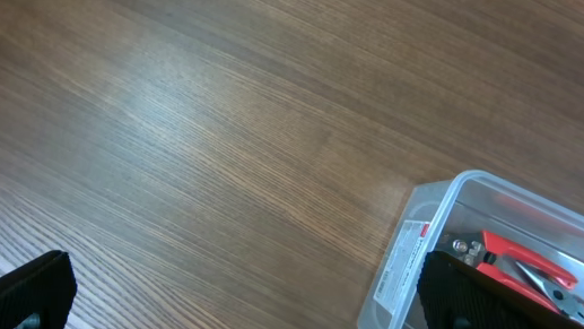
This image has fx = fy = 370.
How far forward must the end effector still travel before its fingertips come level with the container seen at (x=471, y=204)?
23.5 cm
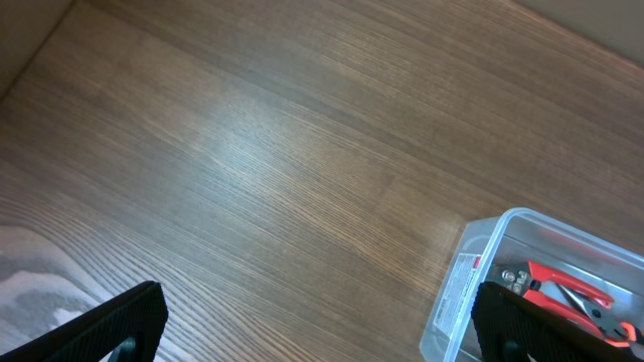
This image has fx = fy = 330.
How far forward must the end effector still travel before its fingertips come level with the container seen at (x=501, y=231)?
16.6 cm
